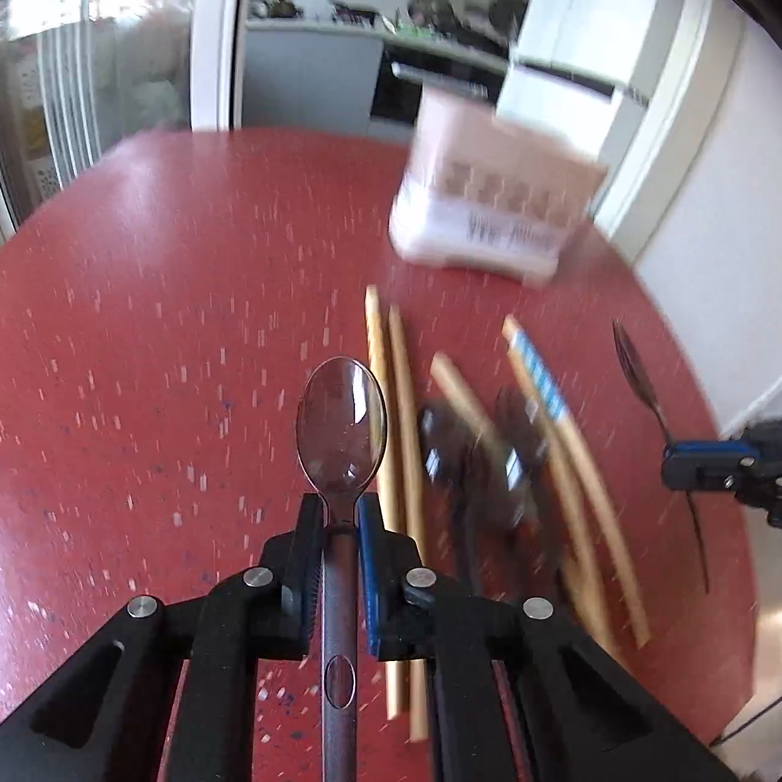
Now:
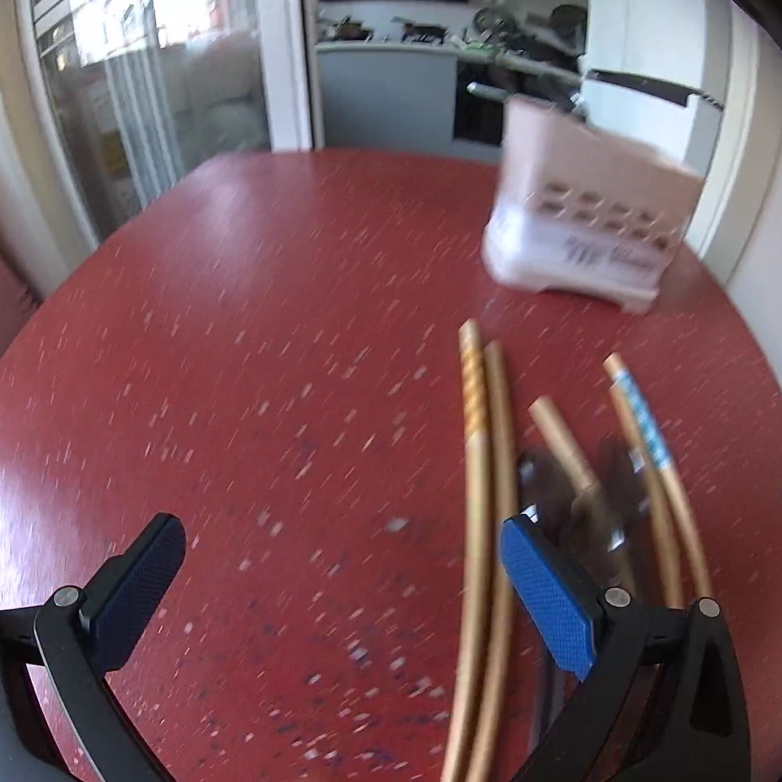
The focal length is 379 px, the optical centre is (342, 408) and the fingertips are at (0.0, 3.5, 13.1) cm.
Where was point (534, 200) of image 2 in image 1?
[438, 181]
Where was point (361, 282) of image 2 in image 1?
[272, 253]
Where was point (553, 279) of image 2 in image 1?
[455, 250]
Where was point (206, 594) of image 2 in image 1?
[145, 551]
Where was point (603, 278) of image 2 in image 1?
[504, 252]
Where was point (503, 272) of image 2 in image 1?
[405, 244]
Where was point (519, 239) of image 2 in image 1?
[423, 215]
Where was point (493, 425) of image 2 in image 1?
[395, 382]
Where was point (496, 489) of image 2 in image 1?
[400, 437]
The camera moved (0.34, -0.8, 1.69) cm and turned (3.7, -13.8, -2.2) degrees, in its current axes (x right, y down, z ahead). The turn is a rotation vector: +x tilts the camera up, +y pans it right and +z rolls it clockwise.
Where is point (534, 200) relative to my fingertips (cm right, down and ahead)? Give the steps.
Match in image 1: (438, 181)
Lens distortion: too large to triangulate
Depth by eye: about 18.8 cm
Right of the camera: about 12.0 cm
Down from the camera: about -13.0 cm
Offset = (right, down, depth) - fingertips = (12.0, -13.0, 18.8) - (0.0, 3.5, 13.1) = (12.0, -16.5, 5.7) cm
If I closed now, would that point be between the fingertips? no
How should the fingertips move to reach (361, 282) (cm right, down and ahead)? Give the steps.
Match in image 1: (272, 253)
Lens distortion: small
Corrected for the turn = (272, 253) rotated by (-3.7, 13.8, 2.2) degrees = (370, 282)
Parallax in x = 370 - 361 = 9 px, too small to triangulate
Depth by eye: about 25.1 cm
Right of the camera: about 1.3 cm
Down from the camera: about -8.7 cm
Offset = (right, down, depth) - fingertips = (1.3, -8.7, 25.1) - (0.0, 3.5, 13.1) = (1.3, -12.2, 12.0) cm
If I closed now, would that point be between the fingertips? no
